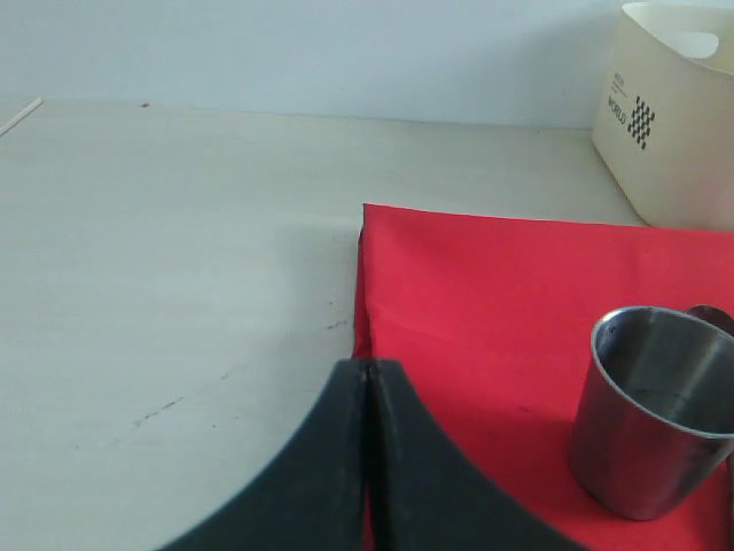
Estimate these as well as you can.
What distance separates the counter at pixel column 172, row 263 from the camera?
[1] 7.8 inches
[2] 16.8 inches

2

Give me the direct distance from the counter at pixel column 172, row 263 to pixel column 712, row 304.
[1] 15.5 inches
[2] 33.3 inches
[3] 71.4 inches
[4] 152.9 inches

1

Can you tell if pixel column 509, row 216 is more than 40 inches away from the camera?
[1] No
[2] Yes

1

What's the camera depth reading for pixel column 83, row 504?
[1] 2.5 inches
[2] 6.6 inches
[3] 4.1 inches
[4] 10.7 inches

4

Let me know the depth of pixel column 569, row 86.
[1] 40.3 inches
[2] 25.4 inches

2

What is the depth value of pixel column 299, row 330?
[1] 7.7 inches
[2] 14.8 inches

2

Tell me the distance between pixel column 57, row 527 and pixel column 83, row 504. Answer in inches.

0.5 inches.

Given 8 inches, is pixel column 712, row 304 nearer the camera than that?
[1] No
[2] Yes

1

